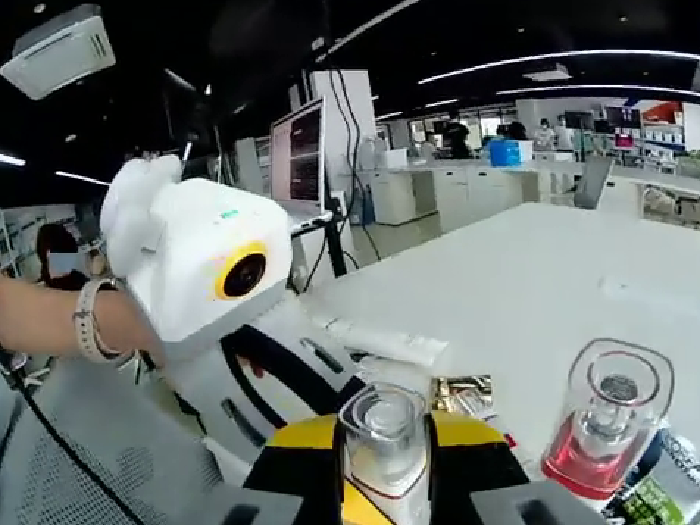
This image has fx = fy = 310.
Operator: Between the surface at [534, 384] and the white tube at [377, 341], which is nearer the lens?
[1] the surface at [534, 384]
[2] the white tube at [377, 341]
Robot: 1
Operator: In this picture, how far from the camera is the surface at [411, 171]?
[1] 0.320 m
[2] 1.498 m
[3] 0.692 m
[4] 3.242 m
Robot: 4
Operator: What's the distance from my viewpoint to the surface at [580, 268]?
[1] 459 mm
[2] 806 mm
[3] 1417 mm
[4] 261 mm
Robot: 1
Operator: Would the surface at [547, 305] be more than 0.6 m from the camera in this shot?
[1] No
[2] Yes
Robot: 1
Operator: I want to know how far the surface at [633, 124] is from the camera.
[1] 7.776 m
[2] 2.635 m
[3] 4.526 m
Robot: 2
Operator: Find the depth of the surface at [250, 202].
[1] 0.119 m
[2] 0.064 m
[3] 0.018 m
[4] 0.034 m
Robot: 1
